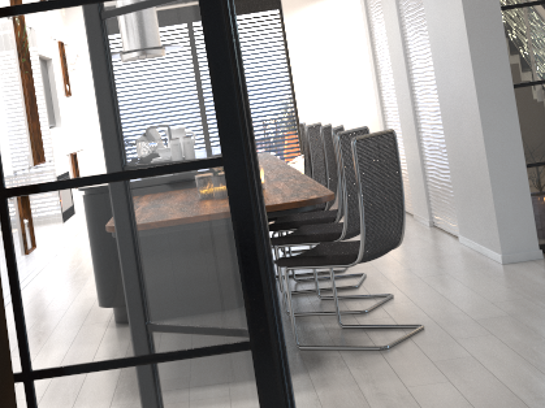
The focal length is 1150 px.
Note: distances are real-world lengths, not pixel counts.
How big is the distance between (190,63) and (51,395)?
102cm

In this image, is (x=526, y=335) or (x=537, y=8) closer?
(x=526, y=335)

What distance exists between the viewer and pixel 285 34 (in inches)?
624

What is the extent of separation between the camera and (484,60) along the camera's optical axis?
7497 mm

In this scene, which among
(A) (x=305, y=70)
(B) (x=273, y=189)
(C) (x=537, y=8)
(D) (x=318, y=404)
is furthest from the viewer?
(A) (x=305, y=70)

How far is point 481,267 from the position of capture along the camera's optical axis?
761 centimetres

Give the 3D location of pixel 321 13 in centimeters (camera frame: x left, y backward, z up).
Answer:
(-68, -1573, 260)

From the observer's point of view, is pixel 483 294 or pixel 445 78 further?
pixel 445 78

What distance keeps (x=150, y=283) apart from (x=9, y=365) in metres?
0.57

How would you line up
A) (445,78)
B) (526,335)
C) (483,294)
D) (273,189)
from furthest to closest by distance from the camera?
(445,78), (483,294), (273,189), (526,335)

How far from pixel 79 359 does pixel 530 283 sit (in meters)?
4.05

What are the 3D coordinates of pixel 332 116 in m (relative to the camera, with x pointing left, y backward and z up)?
(-0.81, -15.86, 1.20)

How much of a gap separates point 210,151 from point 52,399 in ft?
2.74

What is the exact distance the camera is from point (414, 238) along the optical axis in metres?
9.36

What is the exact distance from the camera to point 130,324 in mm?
3296

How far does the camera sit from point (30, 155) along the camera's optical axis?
3239 mm

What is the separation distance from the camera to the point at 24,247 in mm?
3260

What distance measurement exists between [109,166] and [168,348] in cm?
54

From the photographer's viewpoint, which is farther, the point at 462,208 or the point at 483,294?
the point at 462,208

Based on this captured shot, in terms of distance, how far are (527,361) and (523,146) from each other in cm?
290

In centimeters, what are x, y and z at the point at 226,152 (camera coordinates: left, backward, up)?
(13, -326, 14)

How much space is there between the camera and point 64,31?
127 inches

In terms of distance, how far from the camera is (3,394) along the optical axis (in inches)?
112
